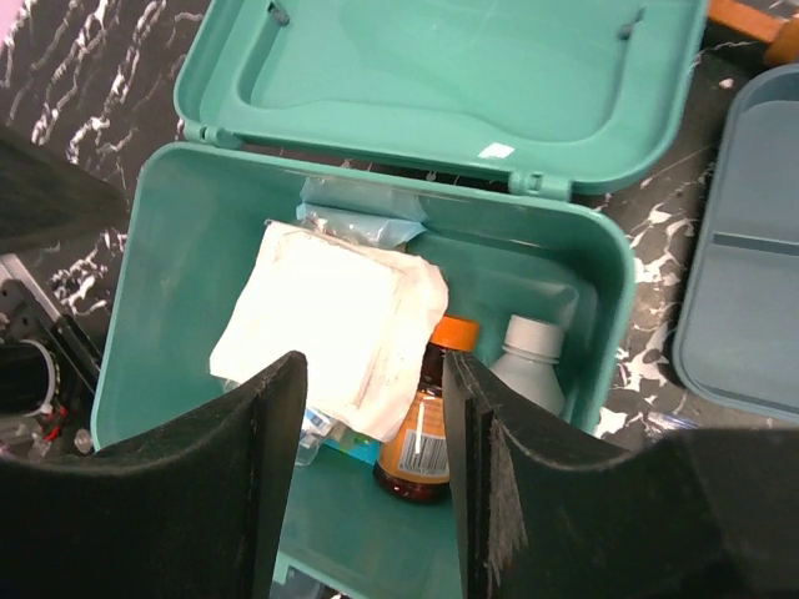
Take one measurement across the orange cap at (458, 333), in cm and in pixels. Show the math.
Actual size ≈ 2.4 cm
Edge pixels: (435, 329), (477, 337)
Size in pixels = √((477 − 435)² + (337 − 329)²) = 43 px
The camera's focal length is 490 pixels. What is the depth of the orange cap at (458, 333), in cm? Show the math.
Distance from the camera = focal length × actual size / size in pixels = 490 × 2.4 / 43 = 27.3 cm
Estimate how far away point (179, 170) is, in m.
0.221
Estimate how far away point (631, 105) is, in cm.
18.5
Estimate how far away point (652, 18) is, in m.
0.190
